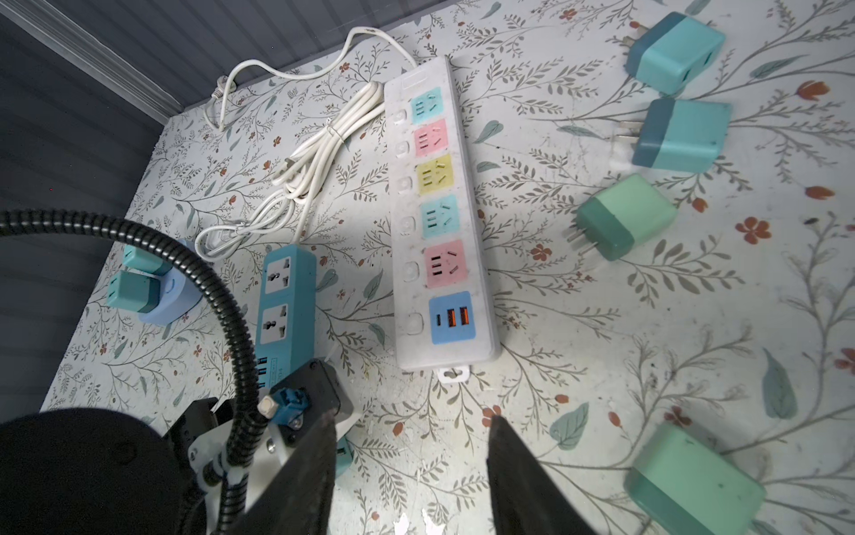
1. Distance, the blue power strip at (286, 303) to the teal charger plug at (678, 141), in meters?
0.346 m
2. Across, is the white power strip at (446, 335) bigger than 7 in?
nope
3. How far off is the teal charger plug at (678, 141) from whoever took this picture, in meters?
0.205 m
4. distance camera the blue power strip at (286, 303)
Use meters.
0.303 m
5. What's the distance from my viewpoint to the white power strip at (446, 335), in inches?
8.9 in
